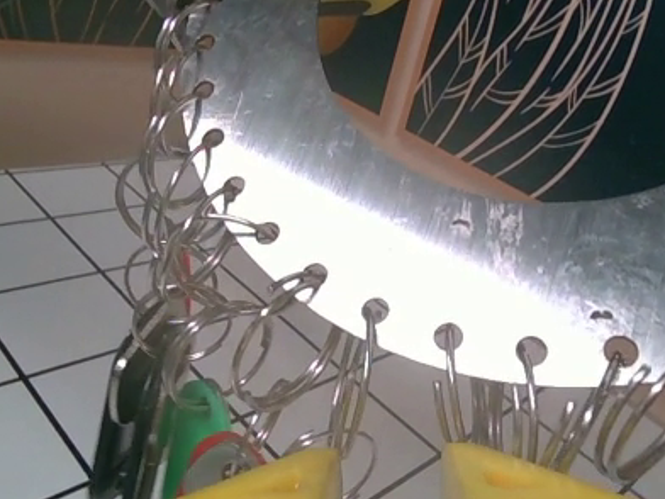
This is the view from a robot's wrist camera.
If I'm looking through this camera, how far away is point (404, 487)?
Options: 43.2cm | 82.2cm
43.2cm
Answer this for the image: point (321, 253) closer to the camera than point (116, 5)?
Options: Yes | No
Yes
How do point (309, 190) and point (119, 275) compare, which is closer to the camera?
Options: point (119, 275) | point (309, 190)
point (309, 190)
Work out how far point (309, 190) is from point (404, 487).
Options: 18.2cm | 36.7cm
36.7cm
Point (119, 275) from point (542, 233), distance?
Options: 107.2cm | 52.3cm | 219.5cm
52.3cm
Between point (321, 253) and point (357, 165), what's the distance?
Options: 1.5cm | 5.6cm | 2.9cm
1.5cm
